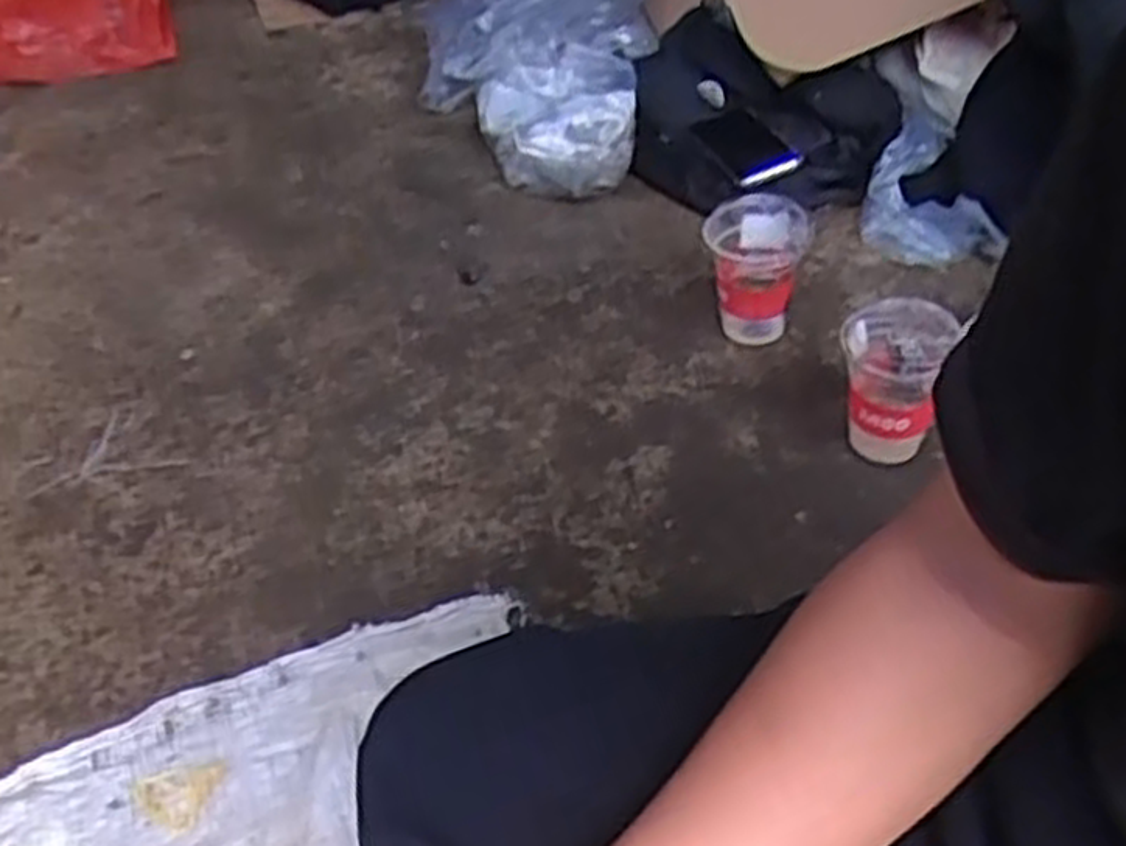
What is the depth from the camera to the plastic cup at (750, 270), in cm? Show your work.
Opposite edges: (757, 193), (757, 346)
Physical size across the line of sight: about 13.8 cm
Apparent size = 346 - 193 = 153 px
Focal length: about 1150 px
Depth = focal length * physical size / apparent size = 1150 * 13.8 / 153 = 103.7 cm
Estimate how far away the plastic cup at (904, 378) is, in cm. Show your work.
Opposite edges: (901, 297), (901, 464)
Physical size across the line of sight: about 13.6 cm
Apparent size = 464 - 297 = 167 px
Depth = focal length * physical size / apparent size = 1150 * 13.6 / 167 = 93.7 cm
